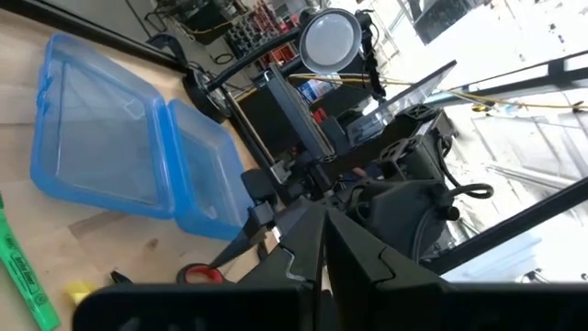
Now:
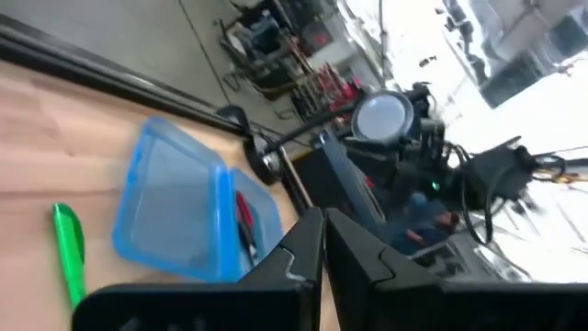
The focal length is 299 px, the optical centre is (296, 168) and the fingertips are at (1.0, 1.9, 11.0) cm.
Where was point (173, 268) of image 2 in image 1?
[117, 207]
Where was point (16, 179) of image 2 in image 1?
out of view
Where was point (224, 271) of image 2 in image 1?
[178, 209]
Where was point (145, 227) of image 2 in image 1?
[75, 165]
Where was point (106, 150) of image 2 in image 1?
[3, 75]
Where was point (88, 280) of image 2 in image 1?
[12, 226]
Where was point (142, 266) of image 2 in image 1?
[80, 205]
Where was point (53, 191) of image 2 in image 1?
out of view
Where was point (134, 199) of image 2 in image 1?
[52, 133]
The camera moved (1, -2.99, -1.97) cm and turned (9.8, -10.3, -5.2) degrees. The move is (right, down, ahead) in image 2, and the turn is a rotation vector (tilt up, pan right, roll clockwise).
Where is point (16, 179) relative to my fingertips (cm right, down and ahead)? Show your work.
In image 1: out of view, so can't triangulate
Depth ≈ 20.4 cm
Right of the camera ≈ -19.4 cm
Down from the camera ≈ 0.8 cm
Offset = (right, down, depth) − fingertips = (-19.4, 0.8, 20.4) − (1.0, 1.9, 11.0) = (-20.4, -1.1, 9.4) cm
Between the fingers? no
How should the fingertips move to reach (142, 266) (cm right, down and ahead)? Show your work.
In image 1: (80, 205)
Lens distortion: small
Without the rotation = (80, 205) rotated by (-9.8, 10.3, 5.2) degrees = (144, 236)
Parallax in y = 236 − 266 = -30 px
Pixels from centre = 236 − 168 = 68 px
Depth = (focal length × move down − pixels from centre × move ahead) ÷ parallax = (299 × (-2.99) − 68 × (-1.97)) ÷ (-30) = (-894.01 − (-133.96)) ÷ (-30) = -760.05 ÷ (-30) = 25.3 cm
Right of the camera ≈ -13.2 cm
Down from the camera ≈ 8.4 cm
Offset = (right, down, depth) − fingertips = (-13.2, 8.4, 25.3) − (1.0, 1.9, 11.0) = (-14.2, 6.5, 14.3) cm
Between the fingers? no
